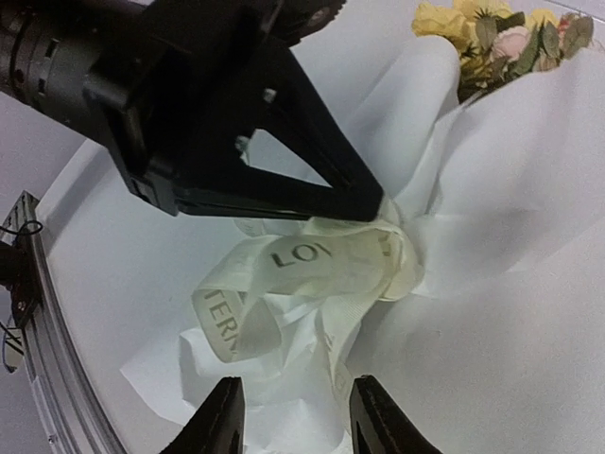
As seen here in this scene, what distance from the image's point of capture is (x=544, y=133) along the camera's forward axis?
11.9cm

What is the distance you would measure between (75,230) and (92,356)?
0.199 m

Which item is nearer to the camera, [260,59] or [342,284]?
[260,59]

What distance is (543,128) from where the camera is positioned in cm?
12.0

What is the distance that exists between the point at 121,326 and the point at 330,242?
25.7cm

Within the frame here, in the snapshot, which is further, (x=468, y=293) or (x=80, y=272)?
(x=80, y=272)

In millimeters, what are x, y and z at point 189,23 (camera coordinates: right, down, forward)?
(-29, -56, 74)

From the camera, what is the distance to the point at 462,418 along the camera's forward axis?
153mm

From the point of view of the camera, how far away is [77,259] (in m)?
0.358

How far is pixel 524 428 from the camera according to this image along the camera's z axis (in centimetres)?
13.4

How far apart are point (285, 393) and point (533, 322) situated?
0.512ft

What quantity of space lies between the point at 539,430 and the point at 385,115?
0.217 meters

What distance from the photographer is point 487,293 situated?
181 mm

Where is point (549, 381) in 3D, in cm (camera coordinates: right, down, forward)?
(15.4, 9.3, 14.0)

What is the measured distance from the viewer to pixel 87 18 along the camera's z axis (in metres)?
0.082

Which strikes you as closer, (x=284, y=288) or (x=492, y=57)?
(x=284, y=288)

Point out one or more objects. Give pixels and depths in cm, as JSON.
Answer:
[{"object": "narrow sheer white lettered ribbon", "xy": [312, 260], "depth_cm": 12.1}]

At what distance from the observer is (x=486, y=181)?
0.415 feet
